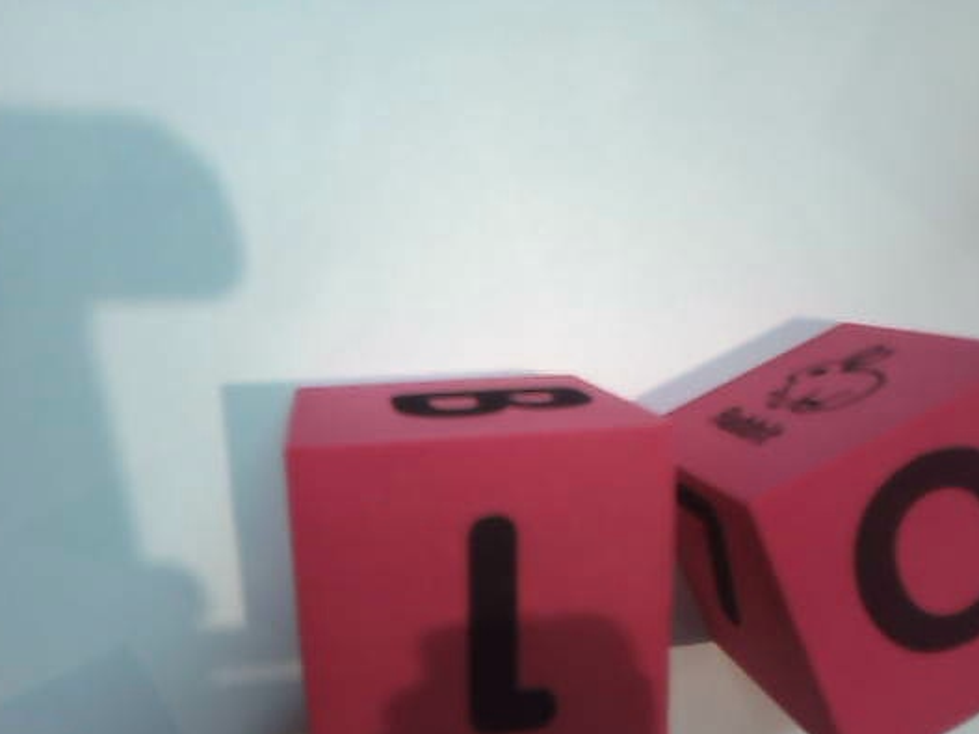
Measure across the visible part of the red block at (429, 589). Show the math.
Actual span ≈ 5.1 cm
Opposite edges: (297, 601), (669, 570)
Span in the image = √((669 - 297)² + (601 - 570)²) = 373 px
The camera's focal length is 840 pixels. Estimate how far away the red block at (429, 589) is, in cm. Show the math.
Depth = focal length × actual span / span in the image = 840 × 5.1 / 373 = 11.5 cm
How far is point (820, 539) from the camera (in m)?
0.12
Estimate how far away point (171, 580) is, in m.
0.16
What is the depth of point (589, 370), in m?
0.17
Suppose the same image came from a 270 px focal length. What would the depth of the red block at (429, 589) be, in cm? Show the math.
Depth = focal length × actual span / span in the image = 270 × 5.1 / 373 = 3.7 cm
